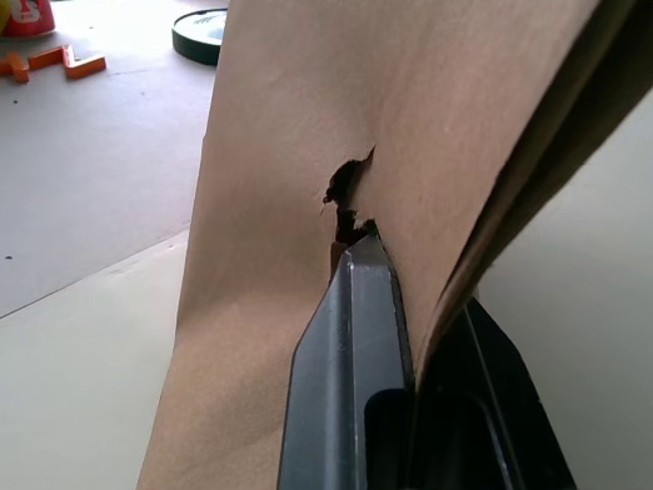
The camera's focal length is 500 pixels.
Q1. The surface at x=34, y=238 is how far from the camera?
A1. About 20.9 cm.

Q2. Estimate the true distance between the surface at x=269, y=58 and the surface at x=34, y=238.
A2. About 13.7 cm.

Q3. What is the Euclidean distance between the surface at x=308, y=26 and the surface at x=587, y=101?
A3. About 7.9 cm.

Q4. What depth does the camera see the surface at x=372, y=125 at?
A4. About 9.9 cm.

